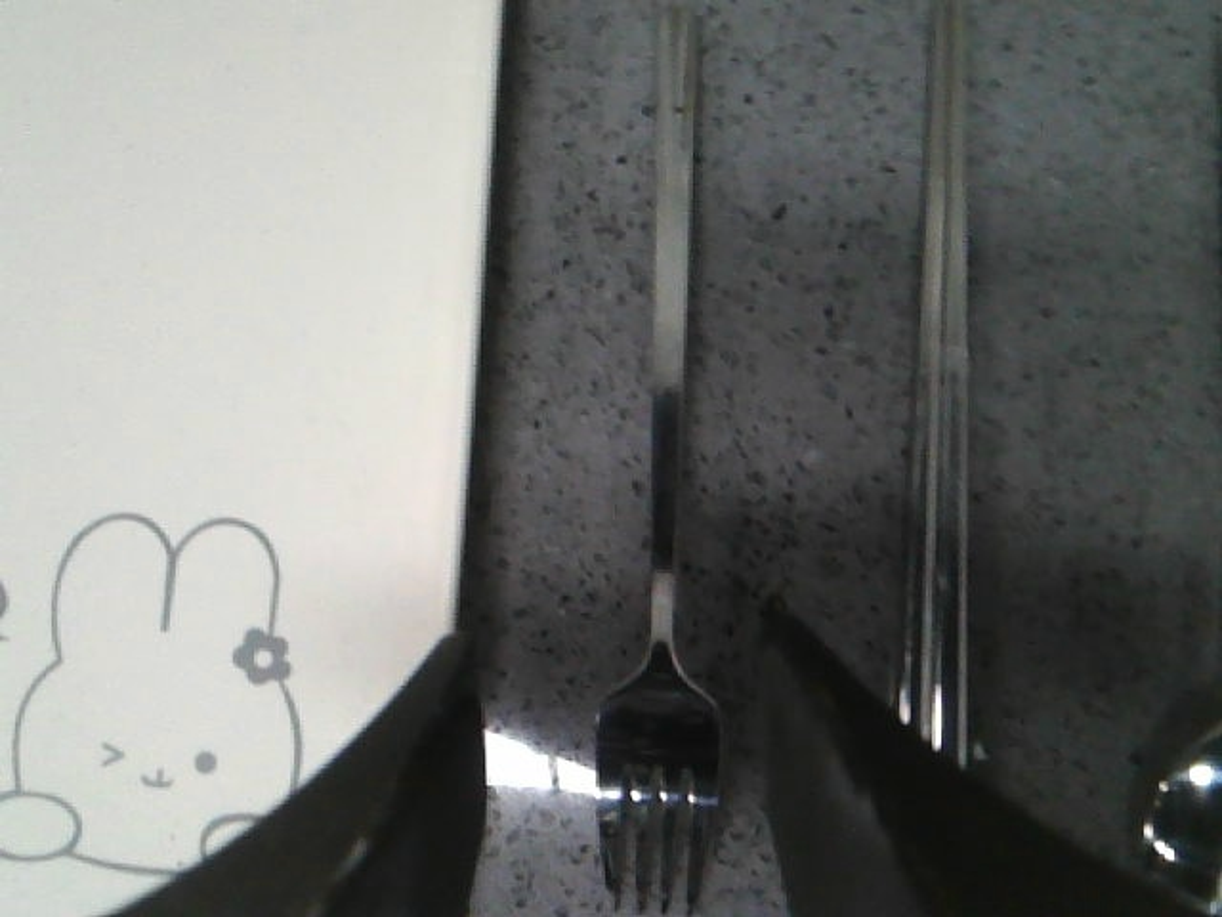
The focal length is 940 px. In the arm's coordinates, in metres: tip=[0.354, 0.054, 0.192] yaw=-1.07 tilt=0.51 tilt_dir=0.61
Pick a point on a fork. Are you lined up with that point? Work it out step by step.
Fork: pixel (659, 725)
Where the gripper would land: (649, 650)
Error right in the image ≈ 0.002 m
Error up in the image ≈ -0.013 m
Image right, in the arm's axes = (cos(yaw), sin(yaw)) = (cos(-1.07), sin(-1.07)) = (0.480, -0.877)
Image up, in the arm's axes = (-sin(yaw), cos(yaw)) = (0.877, 0.480)
Move = error right × image right + error up × image up = 0.002 × (0.480, -0.877) + (-0.013) × (0.877, 0.480) = (-0.010, -0.008) m
Goal = tip + move = (0.354, 0.054) + (-0.010, -0.008) = (0.344, 0.046) m
Length of the move = √((-0.010)² + (-0.008)²) = 0.013 m
Lined up (within 0.02 m)? 0.013 < 0.02, so yes
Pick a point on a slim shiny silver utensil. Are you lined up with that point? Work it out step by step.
Slim shiny silver utensil: pixel (930, 702)
Where the gripper would land: (649, 650)
Error right in the image ≈ 0.055 m
Error up in the image ≈ -0.012 m
Image right, in the arm's axes = (cos(yaw), sin(yaw)) = (cos(-1.07), sin(-1.07)) = (0.480, -0.877)
Image up, in the arm's axes = (-sin(yaw), cos(yaw)) = (0.877, 0.480)
Move = error right × image right + error up × image up = 0.055 × (0.480, -0.877) + (-0.012) × (0.877, 0.480) = (0.016, -0.054) m
Goal = tip + move = (0.354, 0.054) + (0.016, -0.054) = (0.370, 0.000) m
Length of the move = √(0.016² + (-0.054)²) = 0.056 m
Lined up (within 0.02 m)? 0.056 ≥ 0.02, so no
